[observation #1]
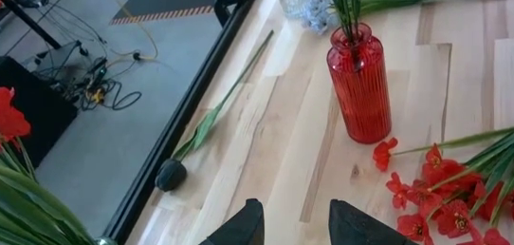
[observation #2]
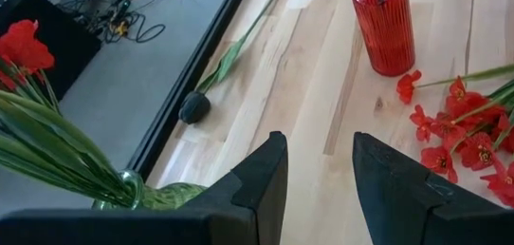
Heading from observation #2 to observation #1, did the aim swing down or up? up
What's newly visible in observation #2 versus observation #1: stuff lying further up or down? down
